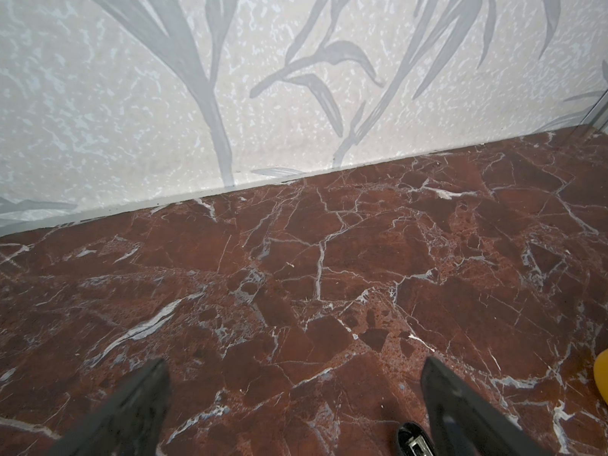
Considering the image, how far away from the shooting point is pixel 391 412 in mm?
240

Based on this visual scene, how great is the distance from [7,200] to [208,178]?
0.290 meters

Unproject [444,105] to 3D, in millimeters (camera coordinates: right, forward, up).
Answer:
(257, 478, 210)

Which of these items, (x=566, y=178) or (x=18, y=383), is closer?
(x=18, y=383)

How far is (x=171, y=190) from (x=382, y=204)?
351mm

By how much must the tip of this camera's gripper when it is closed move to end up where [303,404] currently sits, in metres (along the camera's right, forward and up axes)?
(0.003, 0.148, -0.105)

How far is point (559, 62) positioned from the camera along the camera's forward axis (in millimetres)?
484

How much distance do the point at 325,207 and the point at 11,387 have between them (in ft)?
1.313

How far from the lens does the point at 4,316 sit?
284 millimetres

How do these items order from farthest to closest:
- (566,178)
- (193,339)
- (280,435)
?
(566,178) → (193,339) → (280,435)

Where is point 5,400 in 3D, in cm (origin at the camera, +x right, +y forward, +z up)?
(-28.6, 23.5, -15.4)

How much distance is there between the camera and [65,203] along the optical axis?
0.393 m

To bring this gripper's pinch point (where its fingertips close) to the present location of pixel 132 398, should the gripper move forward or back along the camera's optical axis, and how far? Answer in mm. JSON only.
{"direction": "back", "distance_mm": 21}

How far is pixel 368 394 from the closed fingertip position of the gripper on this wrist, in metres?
0.195

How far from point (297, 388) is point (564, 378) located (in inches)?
10.40

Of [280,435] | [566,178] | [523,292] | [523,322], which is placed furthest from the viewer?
[566,178]

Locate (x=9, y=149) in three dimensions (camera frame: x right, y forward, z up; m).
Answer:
(-0.389, 0.323, 0.097)

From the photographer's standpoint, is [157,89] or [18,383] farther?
[157,89]

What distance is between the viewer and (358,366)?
26.4cm

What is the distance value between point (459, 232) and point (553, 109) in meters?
0.433

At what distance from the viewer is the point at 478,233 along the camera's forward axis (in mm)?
378

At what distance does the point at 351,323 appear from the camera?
0.292 meters

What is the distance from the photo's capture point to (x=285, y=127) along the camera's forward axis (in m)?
0.418

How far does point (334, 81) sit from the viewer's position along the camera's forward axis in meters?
0.391

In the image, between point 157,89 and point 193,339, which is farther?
point 157,89

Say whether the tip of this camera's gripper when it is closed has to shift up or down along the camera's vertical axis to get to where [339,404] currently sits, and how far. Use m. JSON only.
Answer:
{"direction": "down", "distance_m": 0.105}

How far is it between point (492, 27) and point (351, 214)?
1.142ft
